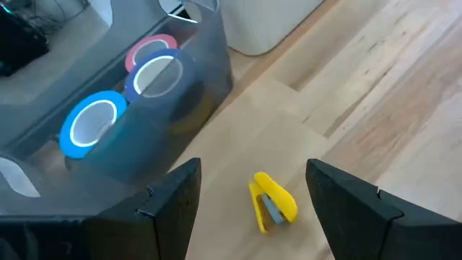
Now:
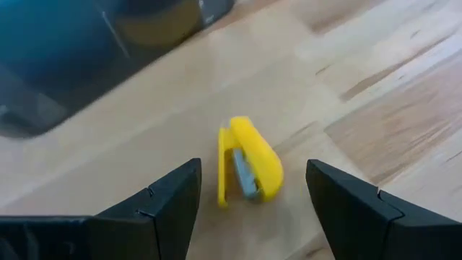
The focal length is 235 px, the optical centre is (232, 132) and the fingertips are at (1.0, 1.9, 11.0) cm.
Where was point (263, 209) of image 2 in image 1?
[290, 231]
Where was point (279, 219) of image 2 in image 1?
[302, 235]
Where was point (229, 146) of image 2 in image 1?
[258, 193]
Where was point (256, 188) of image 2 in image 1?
[281, 217]
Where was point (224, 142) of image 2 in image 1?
[254, 192]
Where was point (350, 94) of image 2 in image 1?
[330, 131]
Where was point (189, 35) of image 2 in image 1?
[209, 115]
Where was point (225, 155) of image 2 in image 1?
[257, 200]
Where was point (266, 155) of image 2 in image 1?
[281, 193]
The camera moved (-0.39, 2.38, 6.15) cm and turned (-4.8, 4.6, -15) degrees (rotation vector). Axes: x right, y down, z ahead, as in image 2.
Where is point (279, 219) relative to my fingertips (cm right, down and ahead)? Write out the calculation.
In image 1: (302, 235)
Lens distortion: small
With the camera's turn undone = (302, 235) rotated by (4.8, -4.6, 15) degrees = (255, 222)
Disparity in x = 255 - 279 = -24 px
Pixels from centre = 255 - 232 = 23 px
Depth = (focal length * move right - pixels from centre * move ahead) / disparity = (235 * (-0.39) - 23 * 6.15) / (-24) = (-91.65 - 141.45) / (-24) = -233.1 / (-24) = 9.7 cm
Right of the camera = (x - centre x) * depth / focal length = (279 - 232) * 9.7 / 235 = 1.9 cm
Down from the camera = (y - centre y) * depth / focal length = (219 - 132) * 9.7 / 235 = 3.6 cm
From the fingertips = (right, down, depth) - fingertips = (1.9, 3.6, 9.7) - (1.0, 1.9, 11.0) = (0.9, 1.7, -1.3) cm
Between the fingers? maybe
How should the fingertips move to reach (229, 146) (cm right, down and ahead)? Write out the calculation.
In image 1: (258, 193)
Lens distortion: small
With the camera's turn undone = (258, 193) rotated by (4.8, -4.6, 15) degrees = (225, 175)
Disparity in y = 175 - 146 = 29 px
Pixels from centre = 175 - 132 = 43 px
Depth = (focal length * move down - pixels from centre * move ahead) / disparity = (235 * 2.38 - 43 * 6.15) / 29 = (559.3 - 264.45) / 29 = 294.85 / 29 = 10.2 cm
Right of the camera = (x - centre x) * depth / focal length = (229 - 232) * 10.2 / 235 = -0.1 cm
Down from the camera = (y - centre y) * depth / focal length = (146 - 132) * 10.2 / 235 = 0.6 cm
From the fingertips = (right, down, depth) - fingertips = (-0.1, 0.6, 10.2) - (1.0, 1.9, 11.0) = (-1.1, -1.3, -0.8) cm
Between the fingers? maybe
